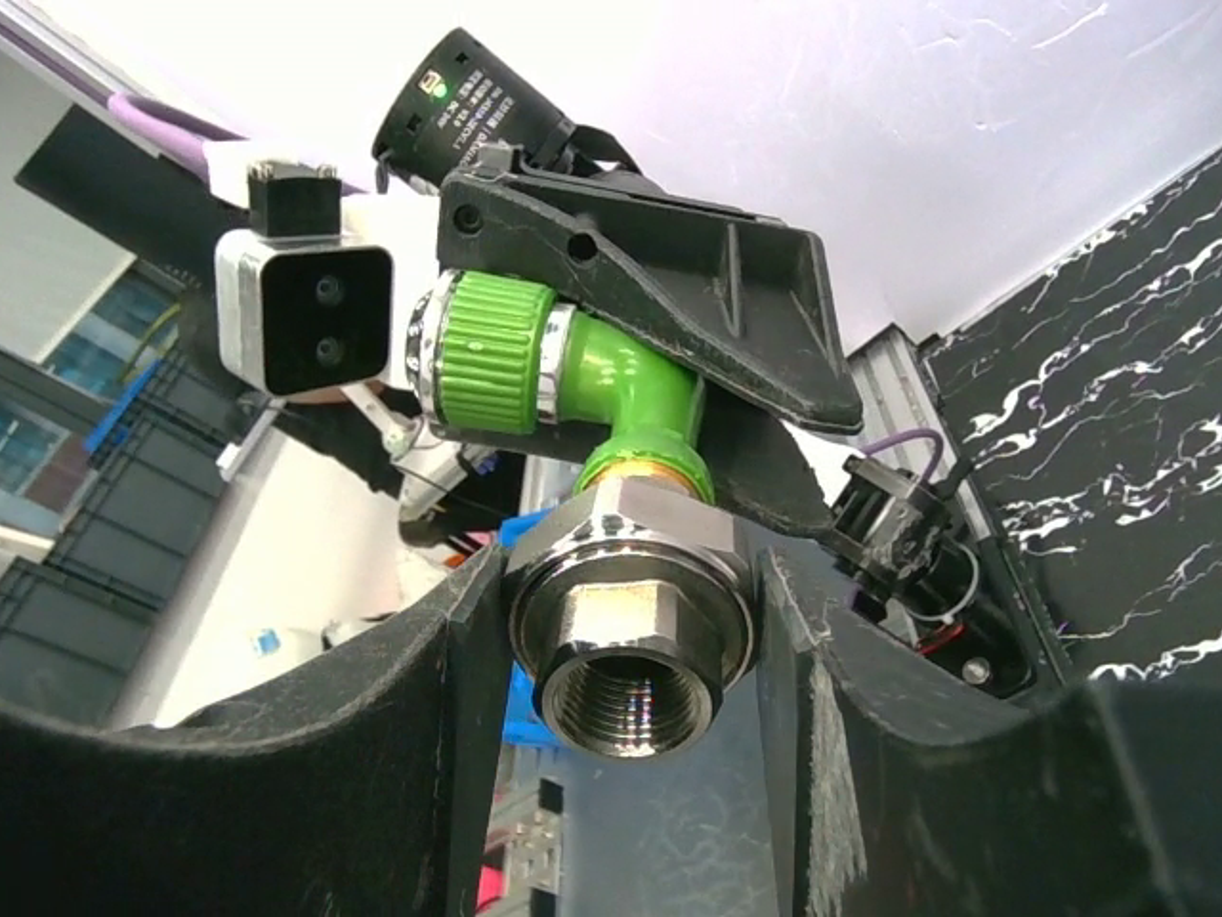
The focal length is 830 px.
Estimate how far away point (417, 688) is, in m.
0.089
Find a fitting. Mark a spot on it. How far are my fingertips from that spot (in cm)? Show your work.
Where the fingertips would meet: pixel (635, 565), depth ≈ 14.9 cm
Fitting: pixel (629, 568), depth ≈ 12.2 cm
Forward = object depth - fingertip depth = 12.2 - 14.9 = -2.7 cm
Right of the fingertips ≈ 0.0 cm
Down from the fingertips ≈ -0.3 cm
Straight-line distance = √(forward² + right² + down²) = √((-2.7)² + 0.0² + (-0.3)²) = 2.7 cm
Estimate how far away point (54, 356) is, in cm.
276.9
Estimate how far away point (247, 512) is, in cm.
242.6
